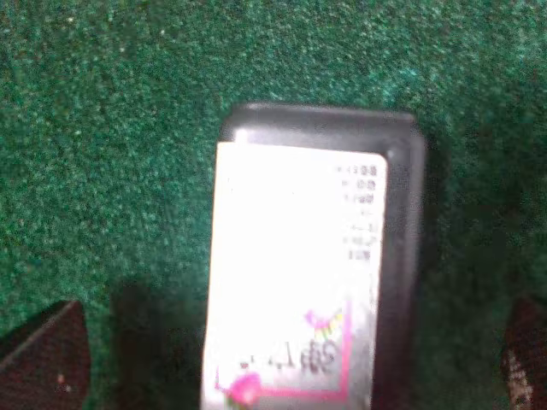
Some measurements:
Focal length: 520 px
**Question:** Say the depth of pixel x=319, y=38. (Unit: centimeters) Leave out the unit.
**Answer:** 13.6

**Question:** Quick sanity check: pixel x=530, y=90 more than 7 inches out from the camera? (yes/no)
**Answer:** no

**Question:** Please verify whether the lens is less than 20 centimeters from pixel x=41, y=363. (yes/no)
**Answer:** yes

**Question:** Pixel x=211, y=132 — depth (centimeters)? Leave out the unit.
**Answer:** 13.7

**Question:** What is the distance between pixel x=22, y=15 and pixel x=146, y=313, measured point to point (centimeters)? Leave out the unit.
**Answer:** 8.3

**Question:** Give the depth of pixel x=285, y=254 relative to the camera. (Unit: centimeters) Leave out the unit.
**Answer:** 9.6

